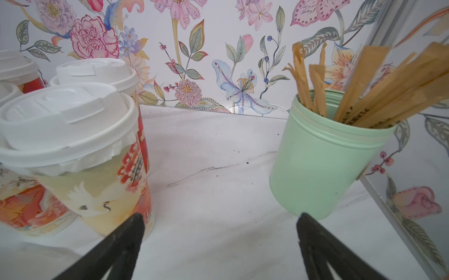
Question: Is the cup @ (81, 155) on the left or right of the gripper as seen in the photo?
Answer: left

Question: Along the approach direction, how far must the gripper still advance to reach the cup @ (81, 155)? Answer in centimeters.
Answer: 2.0

